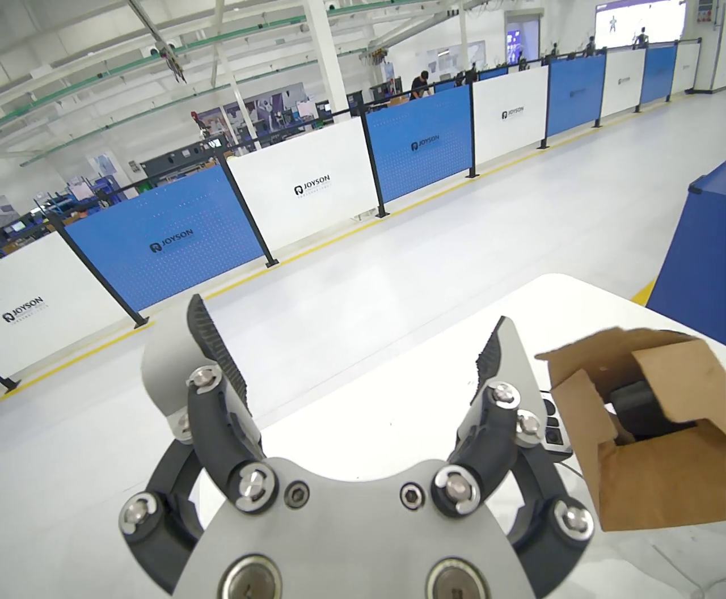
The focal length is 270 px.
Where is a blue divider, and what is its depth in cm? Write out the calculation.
Pixel: (185, 231)
Opposite edges: (99, 269), (240, 206)
Size in pixels = sqrt((240 - 99)^2 + (269 - 206)^2) = 154 px
Physical size ≈ 136.0 cm
Depth = focal length * physical size / size in pixels = 270 * 136.0 / 154 = 238.4 cm
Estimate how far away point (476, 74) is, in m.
2.96
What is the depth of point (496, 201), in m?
2.79
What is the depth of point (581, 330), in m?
0.56
